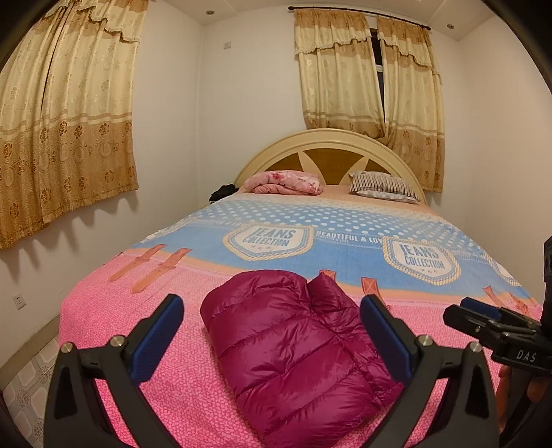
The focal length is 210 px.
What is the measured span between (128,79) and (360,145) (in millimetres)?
1958

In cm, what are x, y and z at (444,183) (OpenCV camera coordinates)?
(165.9, -49.2, 147.0)

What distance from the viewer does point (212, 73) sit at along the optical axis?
5.607 ft

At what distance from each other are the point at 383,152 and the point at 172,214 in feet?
6.391

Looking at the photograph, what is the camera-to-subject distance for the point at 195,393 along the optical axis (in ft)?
0.646

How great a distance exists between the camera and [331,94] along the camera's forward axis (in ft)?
4.989

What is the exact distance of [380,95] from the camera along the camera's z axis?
4.474 ft

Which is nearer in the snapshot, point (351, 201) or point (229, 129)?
point (351, 201)

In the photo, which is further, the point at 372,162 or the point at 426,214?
the point at 372,162

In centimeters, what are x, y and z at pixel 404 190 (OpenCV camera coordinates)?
(104.3, -34.8, 138.8)

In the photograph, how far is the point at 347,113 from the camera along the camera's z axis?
1.547 m

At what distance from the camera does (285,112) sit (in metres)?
1.699

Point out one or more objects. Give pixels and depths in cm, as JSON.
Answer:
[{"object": "striped pillow", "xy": [383, 186], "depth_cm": 142.0}, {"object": "folded magenta quilted puffer jacket", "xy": [297, 348], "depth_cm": 21.3}, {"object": "arched cream headboard", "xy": [331, 138], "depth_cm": 162.9}, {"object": "rolled pink floral quilt", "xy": [285, 183], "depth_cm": 137.4}]

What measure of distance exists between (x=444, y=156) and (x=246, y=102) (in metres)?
1.972

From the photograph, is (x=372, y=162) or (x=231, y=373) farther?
(x=372, y=162)

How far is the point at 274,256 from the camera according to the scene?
1.934ft

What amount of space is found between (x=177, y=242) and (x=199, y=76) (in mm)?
2107

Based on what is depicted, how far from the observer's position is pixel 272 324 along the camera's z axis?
237 mm
